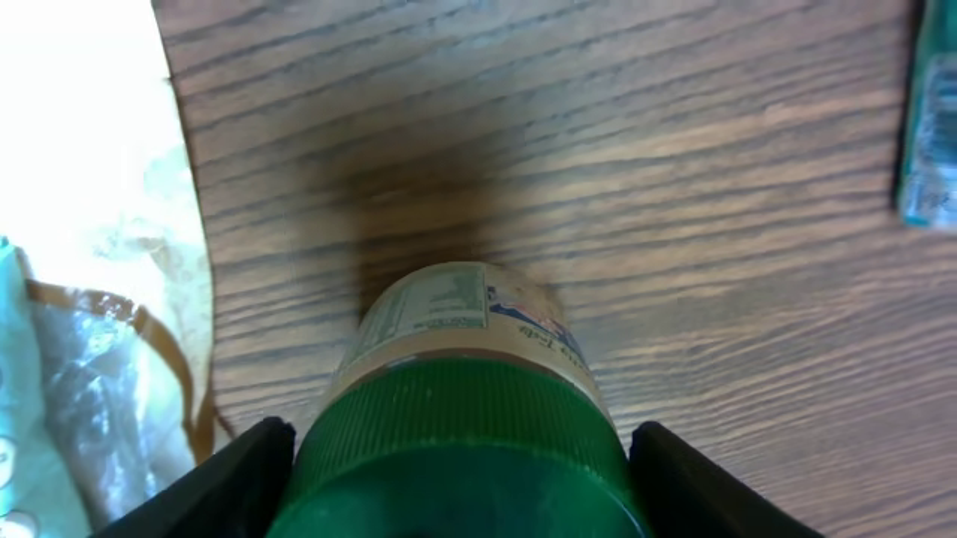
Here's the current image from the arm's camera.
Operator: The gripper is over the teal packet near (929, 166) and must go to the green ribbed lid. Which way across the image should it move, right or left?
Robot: left
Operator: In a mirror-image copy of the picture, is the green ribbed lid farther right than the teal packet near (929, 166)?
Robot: yes
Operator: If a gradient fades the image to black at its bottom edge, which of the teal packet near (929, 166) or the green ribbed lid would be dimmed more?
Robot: the green ribbed lid
